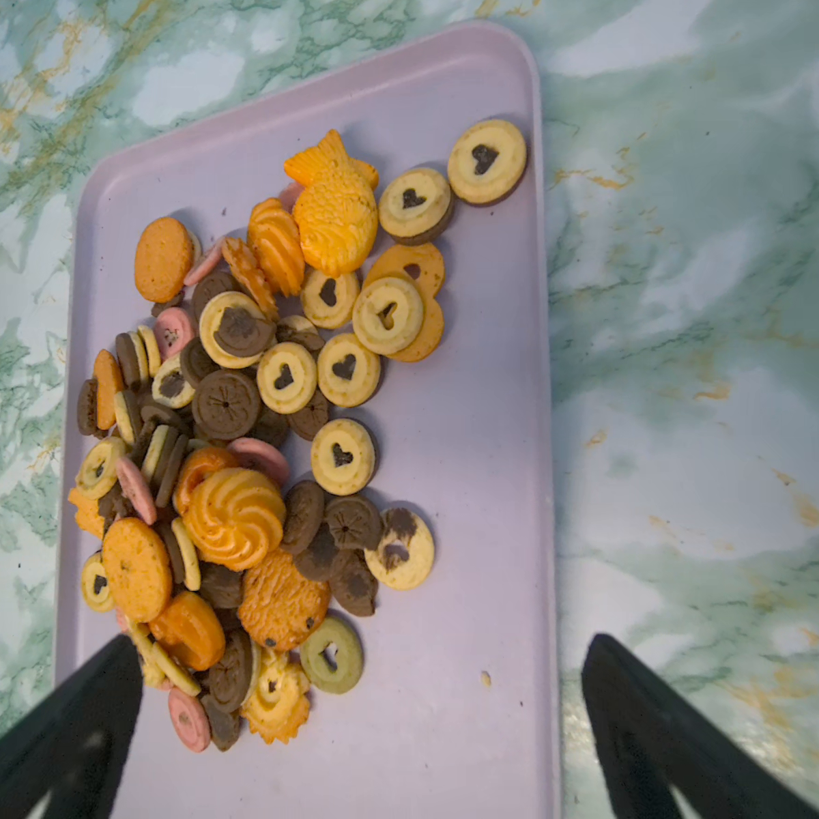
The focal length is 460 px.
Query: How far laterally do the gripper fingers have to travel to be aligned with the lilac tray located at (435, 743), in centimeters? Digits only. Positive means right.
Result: 3.3
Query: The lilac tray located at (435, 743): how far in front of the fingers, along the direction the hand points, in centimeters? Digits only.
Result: 4.2
